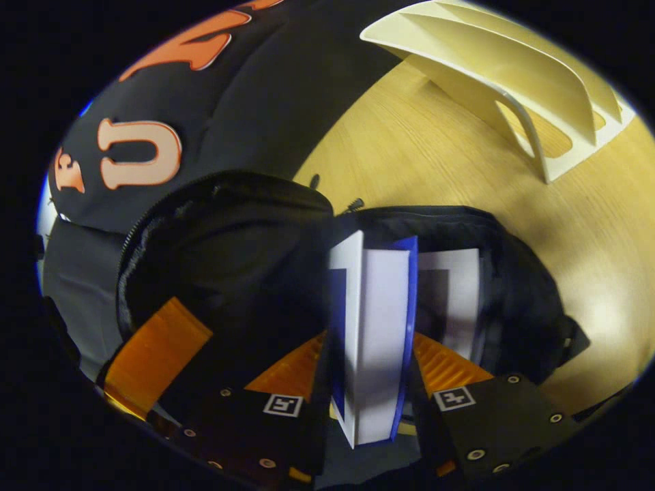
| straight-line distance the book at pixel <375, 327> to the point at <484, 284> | 0.124 meters |
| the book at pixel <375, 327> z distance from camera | 0.100 meters |
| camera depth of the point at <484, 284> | 0.152 meters |
